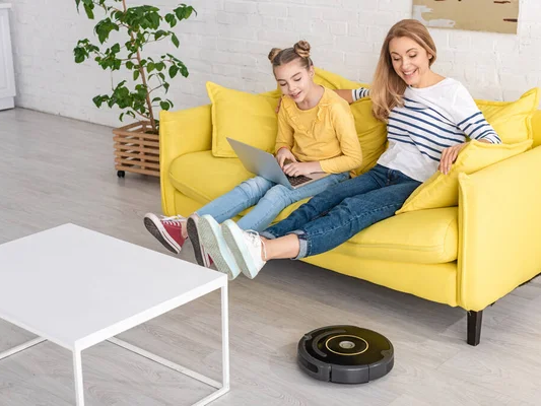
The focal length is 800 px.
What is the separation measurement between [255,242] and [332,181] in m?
0.63

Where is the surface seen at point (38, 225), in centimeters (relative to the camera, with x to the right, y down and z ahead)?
(-108, 11, 376)

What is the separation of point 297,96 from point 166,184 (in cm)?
75

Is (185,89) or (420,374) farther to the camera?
(185,89)

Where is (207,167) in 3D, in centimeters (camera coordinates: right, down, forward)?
(-26, -15, 334)

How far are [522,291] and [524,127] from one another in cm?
63

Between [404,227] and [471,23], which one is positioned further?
[471,23]

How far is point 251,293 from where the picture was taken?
3.04 meters

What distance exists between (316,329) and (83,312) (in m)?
0.88

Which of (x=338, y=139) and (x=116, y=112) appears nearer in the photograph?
(x=338, y=139)

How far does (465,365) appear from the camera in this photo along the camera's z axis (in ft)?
8.21

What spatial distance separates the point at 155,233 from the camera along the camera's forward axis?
301 cm

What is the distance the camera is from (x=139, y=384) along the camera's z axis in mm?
2426

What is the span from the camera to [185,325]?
9.18 feet

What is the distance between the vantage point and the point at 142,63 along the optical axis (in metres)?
4.30

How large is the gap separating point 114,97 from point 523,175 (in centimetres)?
245

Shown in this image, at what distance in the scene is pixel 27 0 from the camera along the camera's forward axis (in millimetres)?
5855

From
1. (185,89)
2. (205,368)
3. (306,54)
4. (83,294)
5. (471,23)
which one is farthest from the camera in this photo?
(185,89)

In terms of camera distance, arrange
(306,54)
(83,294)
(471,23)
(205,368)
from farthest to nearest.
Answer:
(471,23)
(306,54)
(205,368)
(83,294)

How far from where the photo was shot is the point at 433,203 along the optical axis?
8.94ft

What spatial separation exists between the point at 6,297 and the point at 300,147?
1.49 m

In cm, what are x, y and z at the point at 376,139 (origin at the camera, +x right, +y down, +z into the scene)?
(43, -26, 328)

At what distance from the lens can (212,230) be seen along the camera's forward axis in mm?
2596
